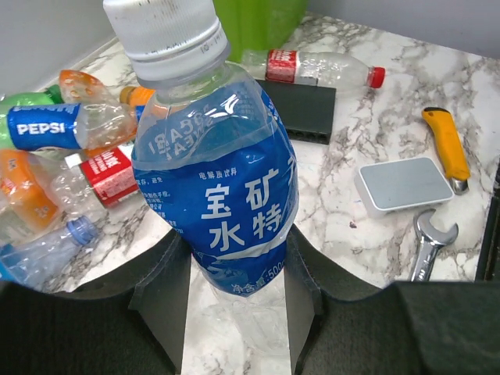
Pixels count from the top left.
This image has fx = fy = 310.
- Give me a length estimate for the blue label near 37,126.
- 7.6 centimetres
- Length of the bottle near 330,69 (longest side)?
- 23.3 centimetres
- Tell me how wide the bottle near 330,69 is.
- 5.0 centimetres
- What's the grasp width for the blue label near 37,126?
- 5.3 centimetres
- Okay, the blue label near 37,126 versus the bottle near 330,69: which one's closer to the camera?
- the blue label
